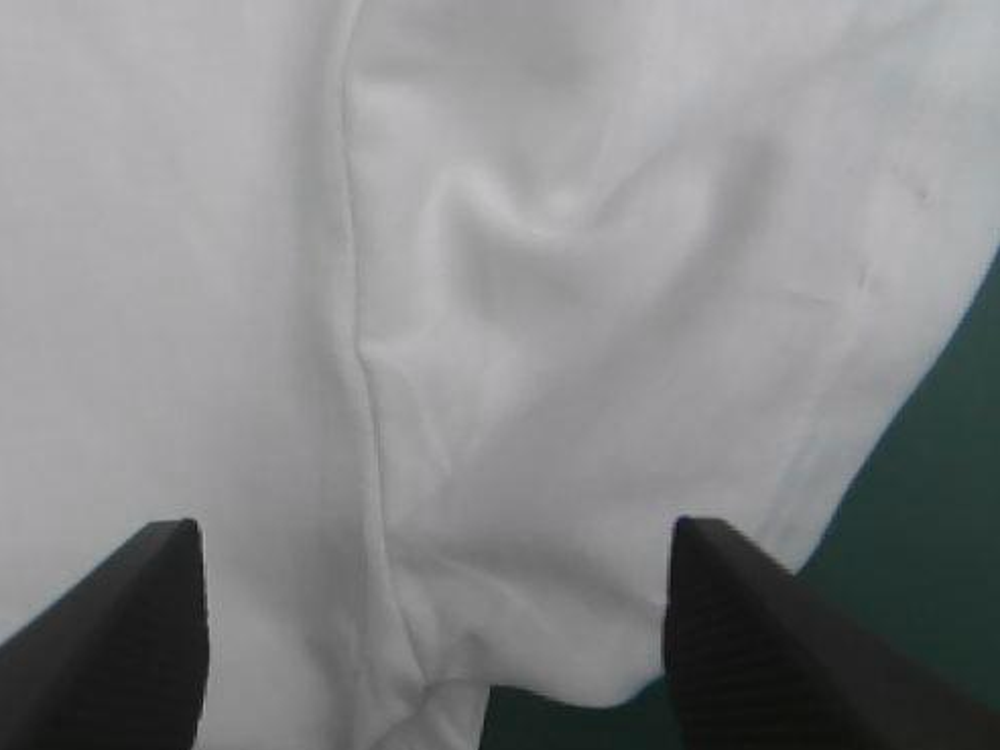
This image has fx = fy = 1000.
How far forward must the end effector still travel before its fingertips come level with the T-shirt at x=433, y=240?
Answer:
7.3 centimeters.
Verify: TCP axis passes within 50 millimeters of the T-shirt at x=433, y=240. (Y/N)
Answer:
Y.
